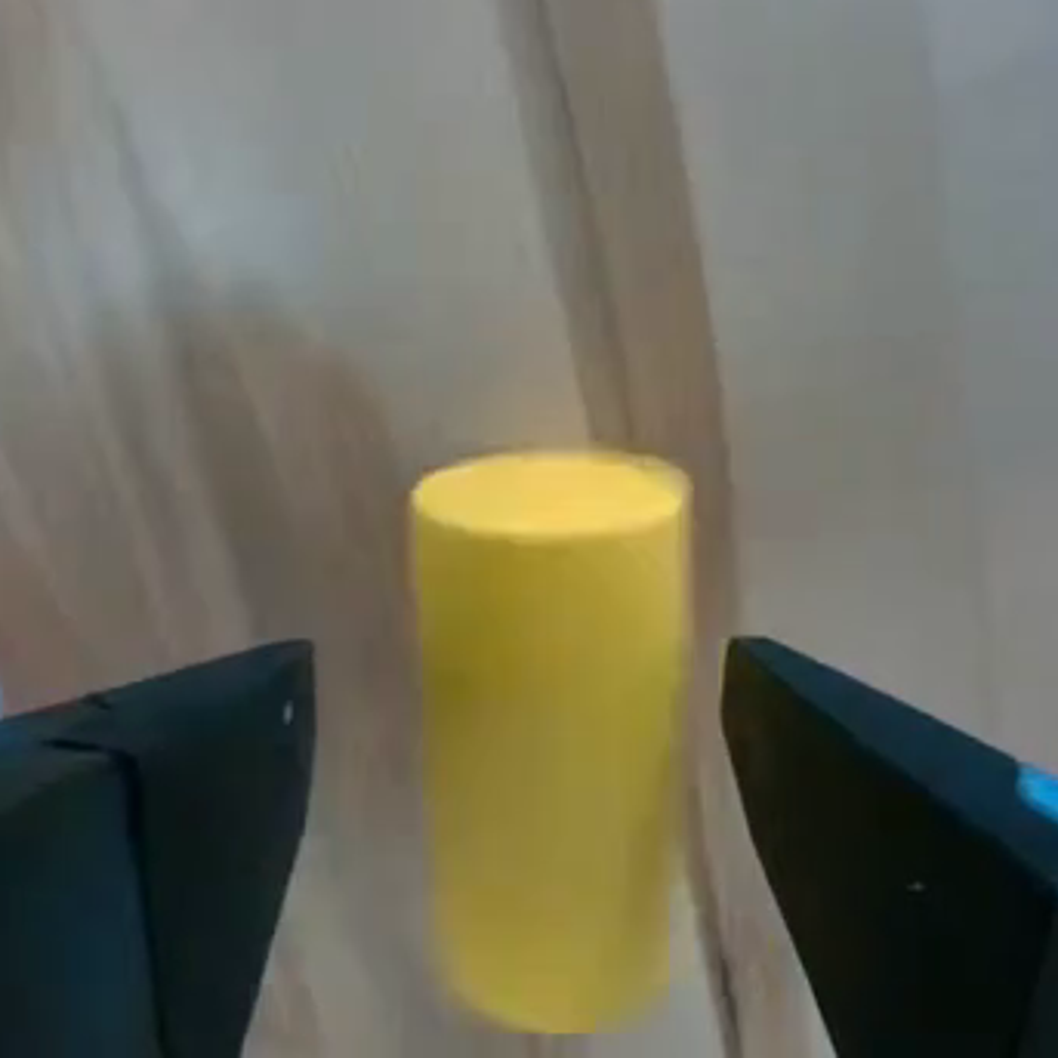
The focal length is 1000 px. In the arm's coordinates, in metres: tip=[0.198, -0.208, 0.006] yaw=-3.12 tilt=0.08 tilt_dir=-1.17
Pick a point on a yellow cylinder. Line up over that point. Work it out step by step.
Yellow cylinder: at (550, 735)
Going straight down, the gripper lands at: (525, 685)
Offset right in the image: about 0.002 m
Offset up in the image: about 0.001 m
Image right, in the arm's axes = (cos(yaw), sin(yaw)) = (cos(-3.12), sin(-3.12)) = (-1.000, -0.022)
Image up, in the arm's axes = (-sin(yaw), cos(yaw)) = (0.022, -1.000)
Move = offset right * image right + offset up * image up = 0.002 * (-1.000, -0.022) + 0.001 * (0.022, -1.000) = (-0.002, -0.001) m
New position = tip + move = (0.198, -0.208) + (-0.002, -0.001) = (0.196, -0.209) m
Length of the move = sqrt((-0.002)^2 + (-0.001)^2) = 0.002 m
Lined up already (within 0.02 m)? 0.002 < 0.02, so yes
